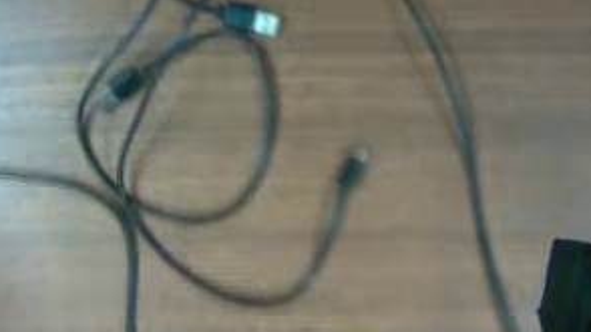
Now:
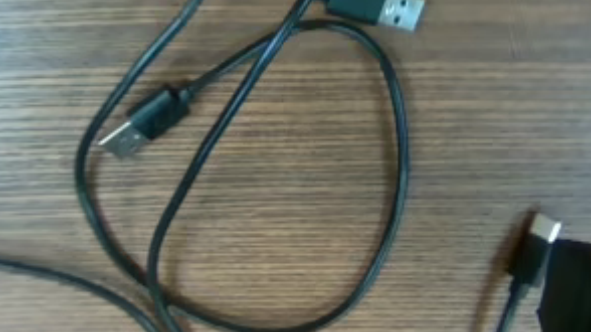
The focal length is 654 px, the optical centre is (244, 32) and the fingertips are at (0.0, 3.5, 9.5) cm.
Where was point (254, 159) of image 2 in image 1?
[183, 114]
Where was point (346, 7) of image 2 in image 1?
[234, 22]
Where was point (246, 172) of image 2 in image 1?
[178, 122]
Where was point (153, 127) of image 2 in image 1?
[124, 92]
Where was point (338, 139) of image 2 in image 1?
[234, 102]
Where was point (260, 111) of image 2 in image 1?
[187, 85]
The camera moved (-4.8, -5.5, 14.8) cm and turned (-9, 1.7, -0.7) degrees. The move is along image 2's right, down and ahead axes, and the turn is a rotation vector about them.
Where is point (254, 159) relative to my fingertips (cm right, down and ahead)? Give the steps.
In image 1: (183, 114)
Lens distortion: small
Corrected for the turn = (183, 114) rotated by (9, -1.7, 0.7) degrees = (163, 10)
Parallax in y = 10 − 159 = -149 px
Pixels from centre = 10 − 32 = -22 px
Depth = (focal length × move down − pixels from centre × move ahead) / parallax = (654 × (-5.5) − (-22) × 14.8) / (-149) = (-3597 − (-325.6)) / (-149) = -3271.4 / (-149) = 22.0 cm
Right of the camera = (x − centre x) × depth / focal length = (254 − 244) × 22.0 / 654 = 0.3 cm
Down from the camera = (y − centre y) × depth / focal length = (159 − 32) × 22.0 / 654 = 4.3 cm
Offset = (right, down, depth) − fingertips = (0.3, 4.3, 22.0) − (0.0, 3.5, 9.5) = (0.3, 0.8, 12.5) cm
Between the fingers? no
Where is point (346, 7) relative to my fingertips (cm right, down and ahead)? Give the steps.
In image 1: (234, 22)
Lens distortion: small
Corrected for the turn = (234, 22) rotated by (9, -1.7, 0.7) degrees = (215, -82)
Parallax in x = 215 − 346 = -131 px
Pixels from centre = 215 − 244 = -29 px
Depth = (focal length × move right − pixels from centre × move ahead) / parallax = (654 × (-4.8) − (-29) × 14.8) / (-131) = (-3139.2 − (-429.2)) / (-131) = -2710 / (-131) = 20.7 cm
Right of the camera = (x − centre x) × depth / focal length = (346 − 244) × 20.7 / 654 = 3.2 cm
Down from the camera = (y − centre y) × depth / focal length = (7 − 32) × 20.7 / 654 = -0.8 cm
Offset = (right, down, depth) − fingertips = (3.2, -0.8, 20.7) − (0.0, 3.5, 9.5) = (3.2, -4.3, 11.2) cm
Between the fingers? no
